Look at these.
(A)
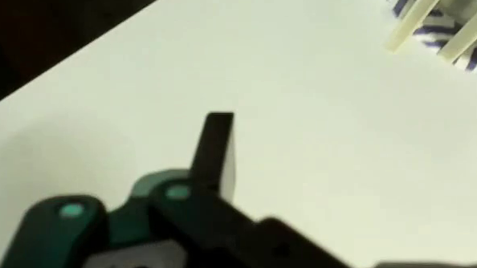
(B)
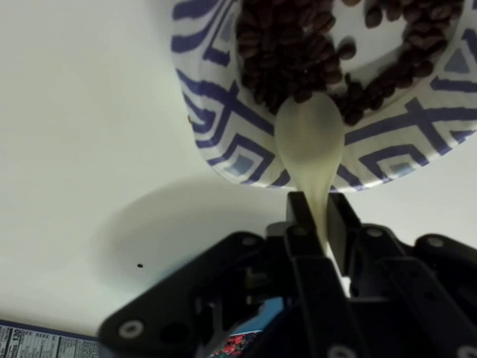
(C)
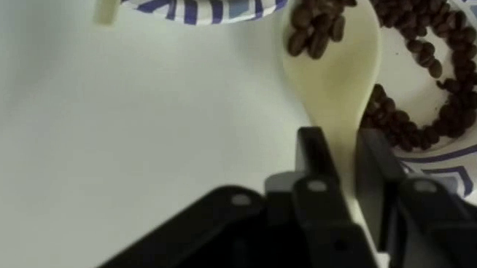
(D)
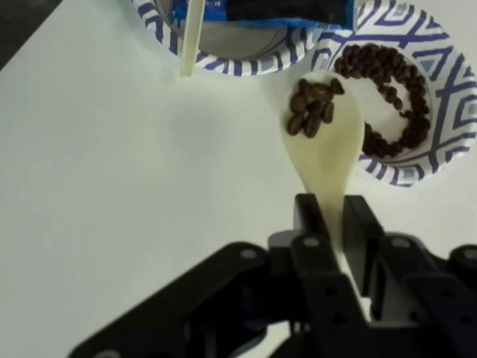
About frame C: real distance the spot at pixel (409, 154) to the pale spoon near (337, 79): 5 in
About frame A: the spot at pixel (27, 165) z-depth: 19 in
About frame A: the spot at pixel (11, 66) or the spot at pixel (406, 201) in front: the spot at pixel (406, 201)
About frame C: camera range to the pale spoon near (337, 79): 7 in
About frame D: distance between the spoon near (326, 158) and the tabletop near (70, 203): 7 in
